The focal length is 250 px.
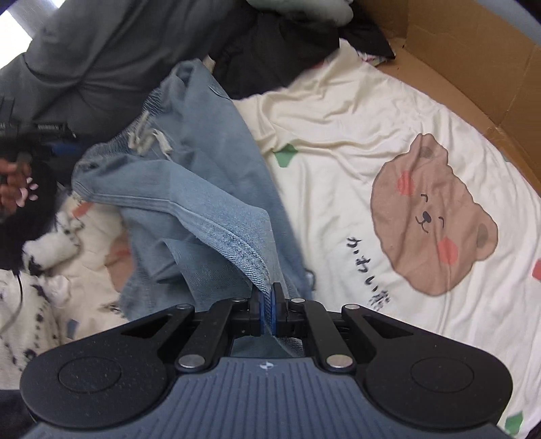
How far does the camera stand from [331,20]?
13.58 inches

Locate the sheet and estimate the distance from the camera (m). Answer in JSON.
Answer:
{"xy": [355, 111], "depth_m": 0.369}

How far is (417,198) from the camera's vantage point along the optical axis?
0.303 metres

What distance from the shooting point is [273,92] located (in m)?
0.395

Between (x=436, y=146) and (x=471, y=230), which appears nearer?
(x=471, y=230)

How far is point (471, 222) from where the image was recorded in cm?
27.1

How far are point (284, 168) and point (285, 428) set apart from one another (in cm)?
35.6

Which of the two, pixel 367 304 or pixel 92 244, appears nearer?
pixel 367 304

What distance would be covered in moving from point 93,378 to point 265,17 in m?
0.566

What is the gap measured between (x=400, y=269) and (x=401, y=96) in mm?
307

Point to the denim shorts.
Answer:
[189, 188]

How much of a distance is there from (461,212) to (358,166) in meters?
0.168

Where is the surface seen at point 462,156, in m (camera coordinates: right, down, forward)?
(0.305, -0.120, 0.300)

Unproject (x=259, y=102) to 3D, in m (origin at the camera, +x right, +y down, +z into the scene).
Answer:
(-0.017, -0.224, 0.398)

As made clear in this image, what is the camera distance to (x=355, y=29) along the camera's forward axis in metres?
0.396

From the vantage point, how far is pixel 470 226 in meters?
0.270

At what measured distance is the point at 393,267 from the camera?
0.288 m

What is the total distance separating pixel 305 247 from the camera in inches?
12.75

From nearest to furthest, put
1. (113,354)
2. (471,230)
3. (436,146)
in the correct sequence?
1. (113,354)
2. (471,230)
3. (436,146)

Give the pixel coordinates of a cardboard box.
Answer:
(456, 50)
